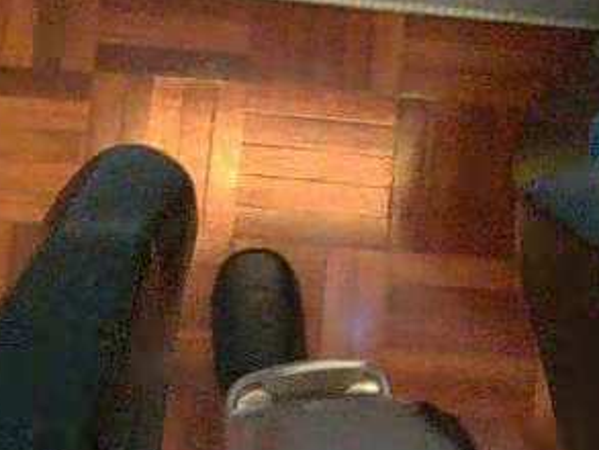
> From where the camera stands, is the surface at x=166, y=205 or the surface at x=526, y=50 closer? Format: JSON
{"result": "surface at x=166, y=205"}
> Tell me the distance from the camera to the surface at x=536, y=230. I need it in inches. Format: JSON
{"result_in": 4}
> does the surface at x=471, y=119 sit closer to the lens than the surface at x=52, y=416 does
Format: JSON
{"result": false}
